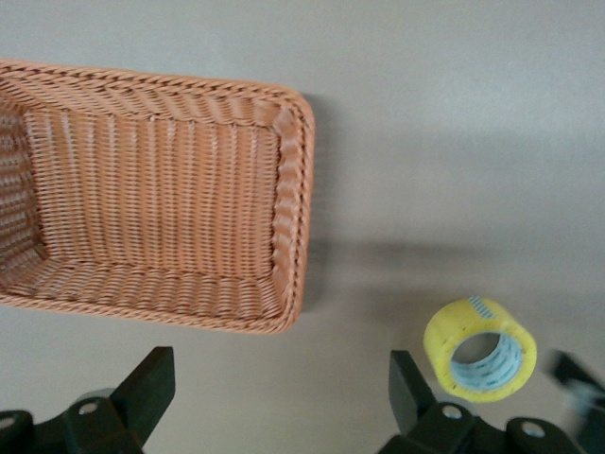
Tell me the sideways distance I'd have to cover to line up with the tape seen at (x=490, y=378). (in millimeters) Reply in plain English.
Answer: The lateral offset of the tape seen at (x=490, y=378) from the gripper fingertips is 229 millimeters to the right.
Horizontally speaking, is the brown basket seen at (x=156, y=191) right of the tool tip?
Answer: nope
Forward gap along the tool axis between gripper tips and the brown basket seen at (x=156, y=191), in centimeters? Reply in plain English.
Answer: Along the gripper's pointing direction, the brown basket seen at (x=156, y=191) lies ahead of the fingertips by 25.0 centimeters.
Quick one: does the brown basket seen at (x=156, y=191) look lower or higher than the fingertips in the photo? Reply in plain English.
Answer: In the photo, the brown basket seen at (x=156, y=191) appears higher than the fingertips.
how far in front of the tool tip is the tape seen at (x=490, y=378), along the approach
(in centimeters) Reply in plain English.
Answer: Depth-wise, along the approach, the tape seen at (x=490, y=378) lies in front of the fingers by 25.6 centimeters.
